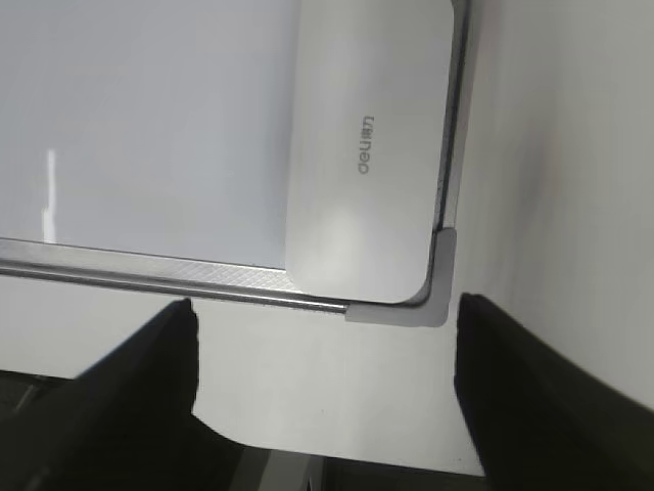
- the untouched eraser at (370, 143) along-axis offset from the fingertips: 4 in
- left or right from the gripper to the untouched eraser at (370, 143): Right
